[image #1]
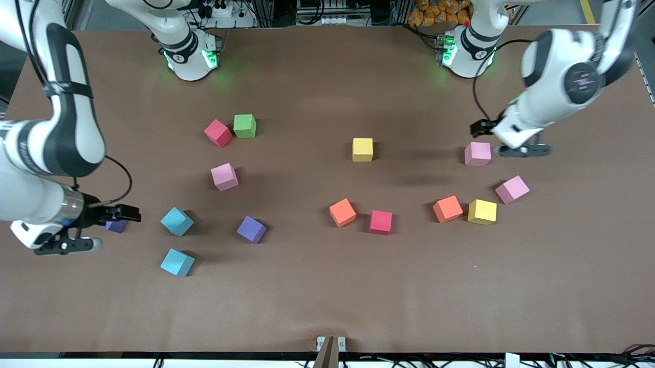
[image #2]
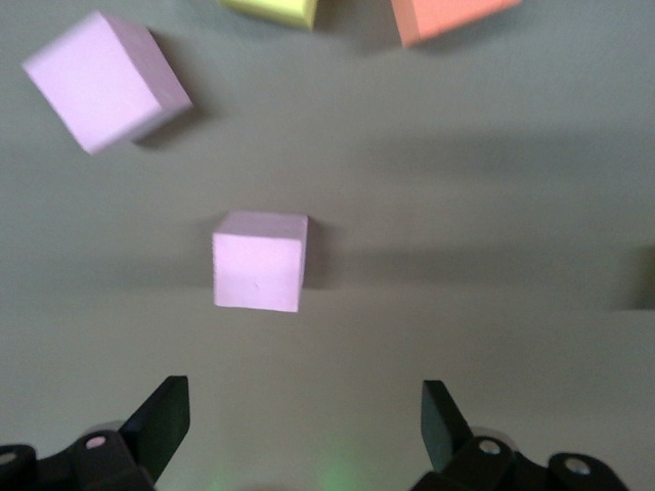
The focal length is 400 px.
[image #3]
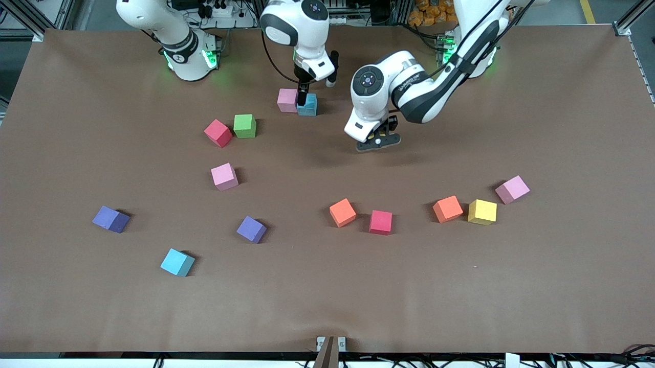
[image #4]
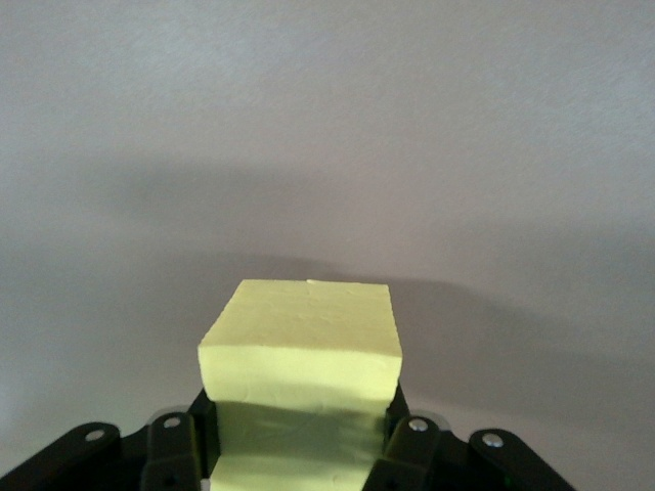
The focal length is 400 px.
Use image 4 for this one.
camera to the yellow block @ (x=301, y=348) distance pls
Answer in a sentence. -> That's 0.118 m.
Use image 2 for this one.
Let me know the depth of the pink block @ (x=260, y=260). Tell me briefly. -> 0.284 m or so.
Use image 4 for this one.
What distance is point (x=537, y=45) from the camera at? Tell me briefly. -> About 0.187 m.
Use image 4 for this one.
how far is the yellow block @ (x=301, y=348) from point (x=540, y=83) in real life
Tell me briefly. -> Somewhere around 0.172 m.
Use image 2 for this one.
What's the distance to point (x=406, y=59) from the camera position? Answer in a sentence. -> The depth is 0.287 m.
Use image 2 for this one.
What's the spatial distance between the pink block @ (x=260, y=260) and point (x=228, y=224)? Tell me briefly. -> About 0.040 m.
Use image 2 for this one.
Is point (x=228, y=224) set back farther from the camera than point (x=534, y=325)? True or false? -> false
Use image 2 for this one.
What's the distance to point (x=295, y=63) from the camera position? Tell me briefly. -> Looks like 0.289 m.
